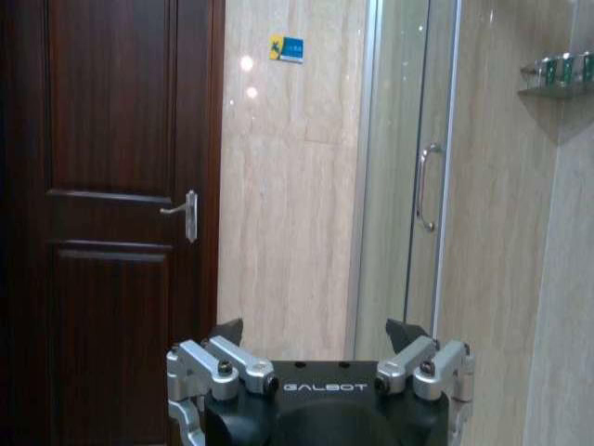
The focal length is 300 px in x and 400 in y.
By my estimate, the spot at [135, 133] is 45.2 inches from the camera.
By my estimate, the spot at [99, 57] is 43.8 inches from the camera.
The distance of the spot at [483, 72] from the spot at [424, 254] is about 33.3 inches.
The depth of the spot at [546, 147] exceeds that of the spot at [424, 254] by 21.7 inches.
In camera coordinates, the spot at [536, 305] has a depth of 55.2 inches.
The spot at [483, 72] appears at a camera distance of 49.8 inches.
The spot at [536, 305] and the spot at [154, 43] are 73.4 inches apart.
The distance separating the spot at [546, 147] and the spot at [99, 57] is roughly 74.0 inches.
